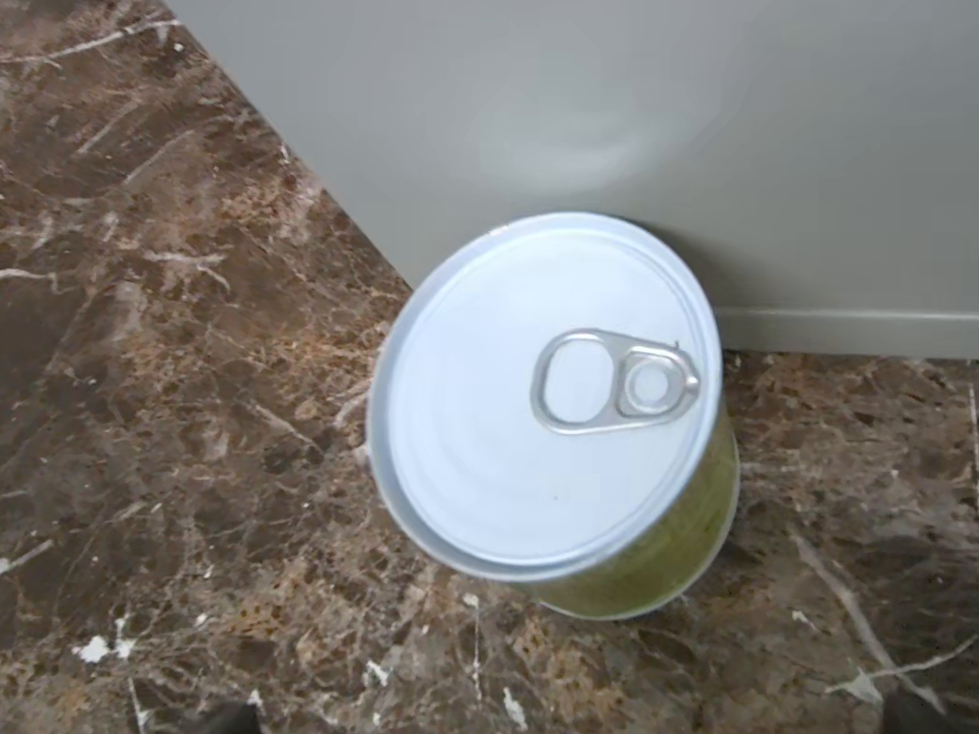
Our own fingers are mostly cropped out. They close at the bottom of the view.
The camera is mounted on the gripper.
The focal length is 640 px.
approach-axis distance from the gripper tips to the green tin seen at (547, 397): 5.0 centimetres
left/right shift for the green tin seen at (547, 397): 0.3 centimetres to the left
